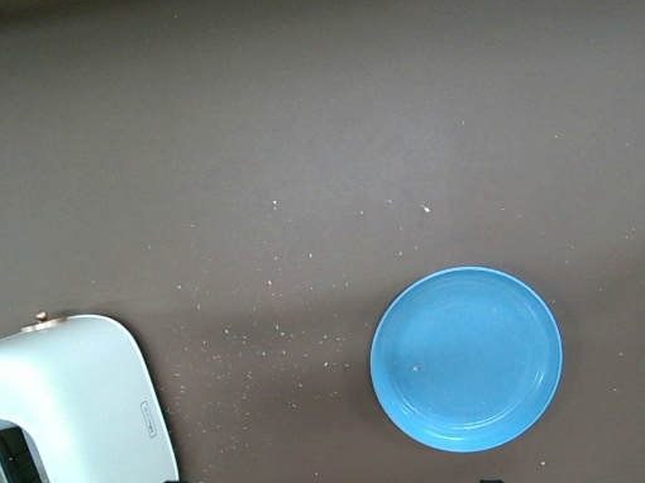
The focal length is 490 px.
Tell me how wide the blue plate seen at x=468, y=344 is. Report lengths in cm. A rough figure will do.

Something like 20cm.

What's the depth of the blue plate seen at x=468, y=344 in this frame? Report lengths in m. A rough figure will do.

The camera is 0.52m from the blue plate seen at x=468, y=344.

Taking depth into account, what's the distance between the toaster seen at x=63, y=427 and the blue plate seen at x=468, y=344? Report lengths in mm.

~374mm

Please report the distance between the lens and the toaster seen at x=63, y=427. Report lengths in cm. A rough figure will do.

Estimated at 37cm.

